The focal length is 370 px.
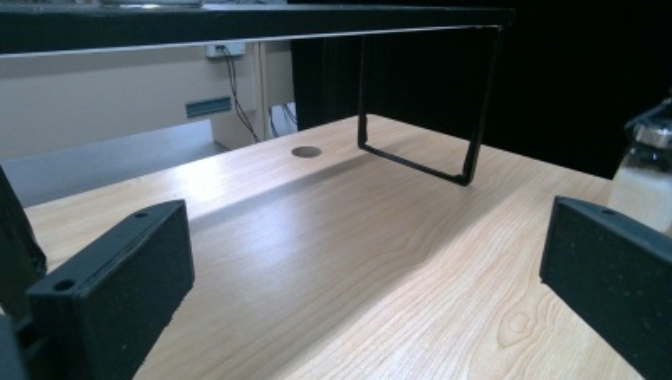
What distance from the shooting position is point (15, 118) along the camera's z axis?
1318 mm

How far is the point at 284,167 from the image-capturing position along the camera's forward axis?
68.8 cm

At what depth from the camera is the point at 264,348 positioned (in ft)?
1.022

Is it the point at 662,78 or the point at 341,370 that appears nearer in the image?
the point at 341,370

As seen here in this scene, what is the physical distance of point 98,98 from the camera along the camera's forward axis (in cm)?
146.2

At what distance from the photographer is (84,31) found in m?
0.172

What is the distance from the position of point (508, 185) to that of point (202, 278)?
51.1 centimetres

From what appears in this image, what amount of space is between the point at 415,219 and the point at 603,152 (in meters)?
0.825

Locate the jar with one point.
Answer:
(647,184)

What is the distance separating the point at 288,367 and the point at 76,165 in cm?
233.9

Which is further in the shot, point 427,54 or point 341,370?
point 427,54

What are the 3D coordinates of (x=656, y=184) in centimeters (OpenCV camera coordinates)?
(37.2, -0.7, 43.0)

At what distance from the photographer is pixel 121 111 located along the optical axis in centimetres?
153.1

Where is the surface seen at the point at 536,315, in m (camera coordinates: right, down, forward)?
(0.195, 0.122, 0.357)

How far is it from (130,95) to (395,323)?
1604mm

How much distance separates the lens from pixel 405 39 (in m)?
1.429

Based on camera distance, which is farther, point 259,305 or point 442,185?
point 442,185

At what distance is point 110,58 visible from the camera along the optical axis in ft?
4.729
